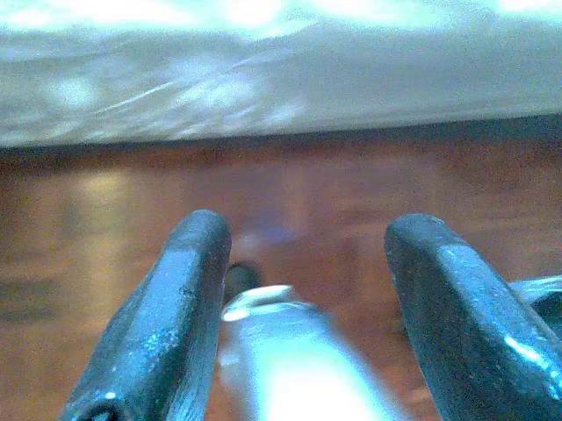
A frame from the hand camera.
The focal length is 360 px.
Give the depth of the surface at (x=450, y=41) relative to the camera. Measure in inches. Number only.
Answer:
11.1
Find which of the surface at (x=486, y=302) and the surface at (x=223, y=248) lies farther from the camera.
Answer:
surface at (x=223, y=248)
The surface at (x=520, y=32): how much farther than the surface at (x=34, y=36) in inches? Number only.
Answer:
1.6
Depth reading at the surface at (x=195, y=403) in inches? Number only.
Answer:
2.5
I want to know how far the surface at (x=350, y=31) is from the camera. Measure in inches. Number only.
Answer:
10.4
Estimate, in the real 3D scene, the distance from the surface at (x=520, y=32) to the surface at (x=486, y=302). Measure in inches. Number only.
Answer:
12.2
